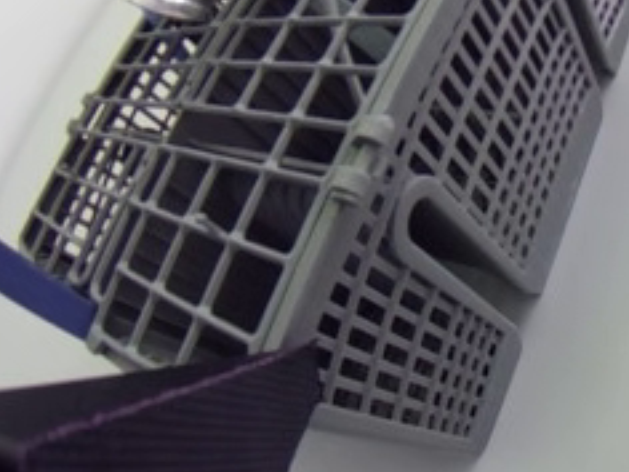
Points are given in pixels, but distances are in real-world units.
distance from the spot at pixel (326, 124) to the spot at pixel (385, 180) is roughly 0.018 metres
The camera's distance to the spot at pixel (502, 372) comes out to 0.198 metres.
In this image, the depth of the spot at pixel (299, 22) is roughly 0.152 metres.
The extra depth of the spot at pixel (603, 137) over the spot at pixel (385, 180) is 0.082 metres.
